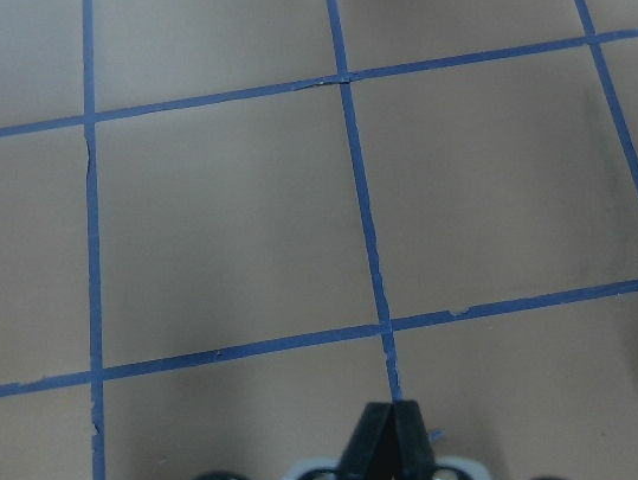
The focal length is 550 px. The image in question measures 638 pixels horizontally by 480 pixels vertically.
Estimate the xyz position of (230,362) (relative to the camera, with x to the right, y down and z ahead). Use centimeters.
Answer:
(-7.2, 9.9, 45.3)

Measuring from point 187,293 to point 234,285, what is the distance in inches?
1.59

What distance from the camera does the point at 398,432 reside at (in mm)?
138

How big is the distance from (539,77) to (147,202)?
37.7cm

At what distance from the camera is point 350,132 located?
1.648 feet

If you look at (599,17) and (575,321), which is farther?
(599,17)

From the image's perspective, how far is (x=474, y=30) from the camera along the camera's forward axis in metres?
0.523

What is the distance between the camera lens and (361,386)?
0.439 meters

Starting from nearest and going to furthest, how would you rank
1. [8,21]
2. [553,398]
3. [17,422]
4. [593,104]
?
1. [553,398]
2. [17,422]
3. [593,104]
4. [8,21]

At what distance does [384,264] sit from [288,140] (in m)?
0.145

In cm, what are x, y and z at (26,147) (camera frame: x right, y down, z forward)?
(-27.1, -8.6, 52.1)

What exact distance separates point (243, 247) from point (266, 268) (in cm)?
2.9

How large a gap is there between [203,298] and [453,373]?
21.6cm

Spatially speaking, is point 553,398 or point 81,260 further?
point 81,260

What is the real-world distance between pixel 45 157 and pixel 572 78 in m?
0.493

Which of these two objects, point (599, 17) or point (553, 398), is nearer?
point (553, 398)

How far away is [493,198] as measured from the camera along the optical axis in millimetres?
475

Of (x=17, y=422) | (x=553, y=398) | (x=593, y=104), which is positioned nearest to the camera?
(x=553, y=398)

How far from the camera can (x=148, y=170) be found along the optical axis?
0.507 metres

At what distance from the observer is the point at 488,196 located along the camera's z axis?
0.476 m

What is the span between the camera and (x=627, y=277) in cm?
44.6

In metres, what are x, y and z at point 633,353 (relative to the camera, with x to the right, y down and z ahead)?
(0.251, 0.091, 0.429)

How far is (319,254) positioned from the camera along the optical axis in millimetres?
473
